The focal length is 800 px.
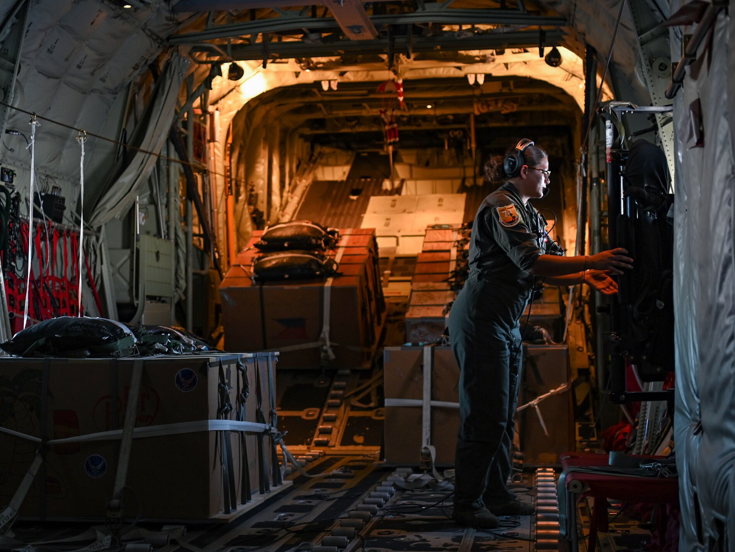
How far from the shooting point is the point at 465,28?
8769 millimetres

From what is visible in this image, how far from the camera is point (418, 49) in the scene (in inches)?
341

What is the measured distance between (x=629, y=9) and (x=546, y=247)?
2333 mm

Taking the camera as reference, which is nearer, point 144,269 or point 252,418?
point 252,418

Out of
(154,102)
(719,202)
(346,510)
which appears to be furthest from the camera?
(154,102)

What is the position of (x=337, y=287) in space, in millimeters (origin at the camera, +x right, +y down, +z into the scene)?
(-303, 114, 8132)

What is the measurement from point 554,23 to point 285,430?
15.0 ft

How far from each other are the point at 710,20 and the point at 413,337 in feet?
19.7

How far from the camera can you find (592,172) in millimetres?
8078

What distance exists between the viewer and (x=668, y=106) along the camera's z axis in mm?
3342

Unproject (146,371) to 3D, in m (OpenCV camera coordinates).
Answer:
(-1.13, 0.49, 4.08)

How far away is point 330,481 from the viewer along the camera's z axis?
18.3ft

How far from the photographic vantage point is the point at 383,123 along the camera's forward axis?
1388 cm

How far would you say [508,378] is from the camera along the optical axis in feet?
13.8

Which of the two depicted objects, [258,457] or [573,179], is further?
[573,179]

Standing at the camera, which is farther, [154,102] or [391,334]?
[391,334]

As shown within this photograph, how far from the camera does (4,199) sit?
639 cm

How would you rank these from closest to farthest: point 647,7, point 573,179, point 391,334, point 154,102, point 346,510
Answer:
1. point 346,510
2. point 647,7
3. point 154,102
4. point 391,334
5. point 573,179

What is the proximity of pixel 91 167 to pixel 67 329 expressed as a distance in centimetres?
382

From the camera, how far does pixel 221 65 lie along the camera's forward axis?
9.33 meters

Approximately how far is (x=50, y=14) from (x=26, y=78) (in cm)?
57

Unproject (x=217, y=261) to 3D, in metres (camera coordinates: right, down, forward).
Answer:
(-1.94, -0.19, 10.31)

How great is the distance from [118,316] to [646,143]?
618cm
